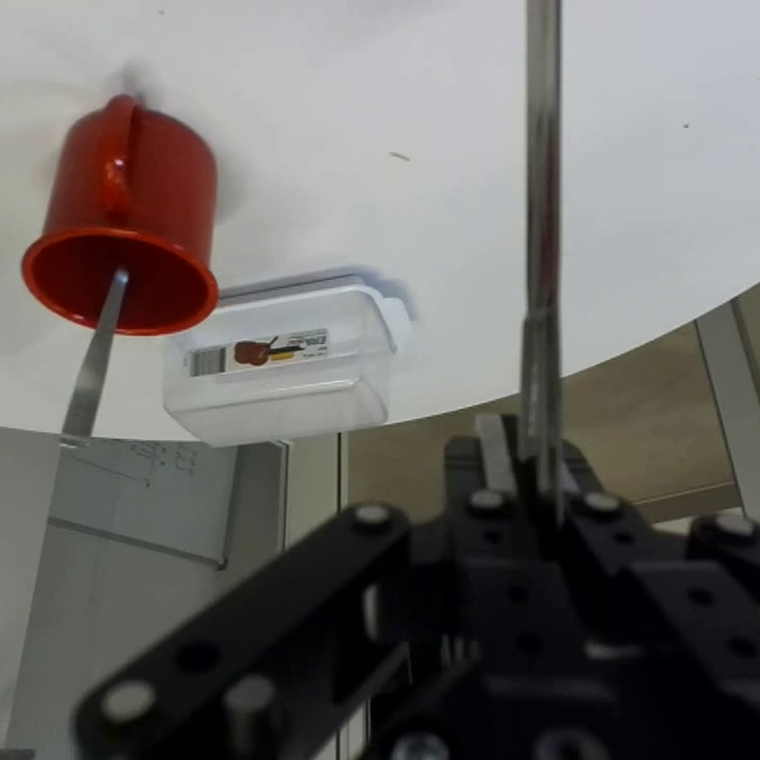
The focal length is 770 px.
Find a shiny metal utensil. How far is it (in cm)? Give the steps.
Pixel: (79, 420)
Opposite edges: (72, 446), (118, 269)
Size in pixels = √((118 − 72)² + (446 − 269)²) = 183 px
True size ≈ 9.7 cm
Distance from the camera = focal length × true size / size in pixels = 770 × 9.7 / 183 = 40.8 cm
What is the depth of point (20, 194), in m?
0.42
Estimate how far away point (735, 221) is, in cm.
44.7
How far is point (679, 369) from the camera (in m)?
2.22
